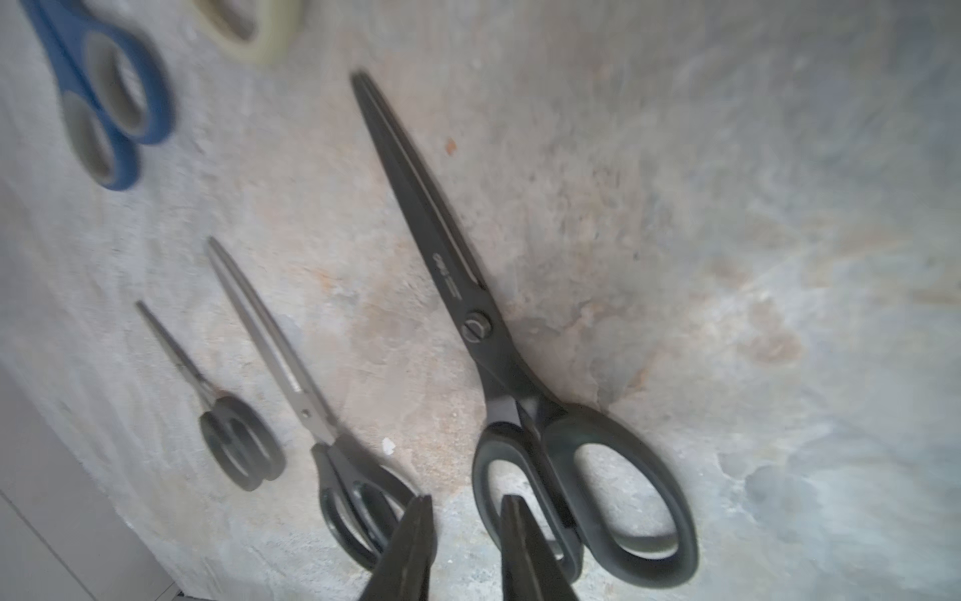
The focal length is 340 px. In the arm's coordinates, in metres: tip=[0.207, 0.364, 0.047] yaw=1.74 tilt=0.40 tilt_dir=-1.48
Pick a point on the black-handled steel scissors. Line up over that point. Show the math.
Black-handled steel scissors: at (535, 432)
Spot straight below the gripper: (509, 416)
Gap right in the image ≈ 0.010 m
Gap up in the image ≈ -0.003 m
Image right, in the arm's axes = (cos(yaw), sin(yaw)) = (cos(1.74), sin(1.74)) = (-0.168, 0.986)
Image up, in the arm's axes = (-sin(yaw), cos(yaw)) = (-0.986, -0.168)
Move = gap right × image right + gap up × image up = 0.010 × (-0.168, 0.986) + (-0.003) × (-0.986, -0.168) = (0.001, 0.010) m
Target = tip + move = (0.207, 0.364) + (0.001, 0.010) = (0.208, 0.374) m
Distance to move = √(0.001² + 0.010²) = 0.010 m
Lined up before moving (within 0.02 m)? 0.010 < 0.02, so yes
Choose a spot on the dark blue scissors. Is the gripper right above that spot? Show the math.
Dark blue scissors: at (85, 44)
Spot straight below the gripper: (509, 416)
Gap right in the image ≈ -0.171 m
Gap up in the image ≈ 0.117 m
Image right, in the arm's axes = (cos(yaw), sin(yaw)) = (cos(1.74), sin(1.74)) = (-0.168, 0.986)
Image up, in the arm's axes = (-sin(yaw), cos(yaw)) = (-0.986, -0.168)
Move = gap right × image right + gap up × image up = -0.171 × (-0.168, 0.986) + 0.117 × (-0.986, -0.168) = (-0.087, -0.188) m
Target = tip + move = (0.207, 0.364) + (-0.087, -0.188) = (0.120, 0.176) m
Distance to move = √((-0.087)² + (-0.188)²) = 0.207 m
Lined up (within 0.02 m)? 0.207 ≥ 0.02, so no
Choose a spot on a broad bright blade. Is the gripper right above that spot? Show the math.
Broad bright blade: at (285, 366)
Spot straight below the gripper: (509, 416)
Gap right in the image ≈ -0.118 m
Gap up in the image ≈ -0.010 m, after correcting for the viewing angle (in raw pixels, the point is above the landing spot)
Image right, in the arm's axes = (cos(yaw), sin(yaw)) = (cos(1.74), sin(1.74)) = (-0.168, 0.986)
Image up, in the arm's axes = (-sin(yaw), cos(yaw)) = (-0.986, -0.168)
Move = gap right × image right + gap up × image up = -0.118 × (-0.168, 0.986) + (-0.010) × (-0.986, -0.168) = (0.030, -0.115) m
Target = tip + move = (0.207, 0.364) + (0.030, -0.115) = (0.237, 0.249) m
Distance to move = √(0.030² + (-0.115)²) = 0.119 m
Lined up (within 0.02 m)? 0.119 ≥ 0.02, so no
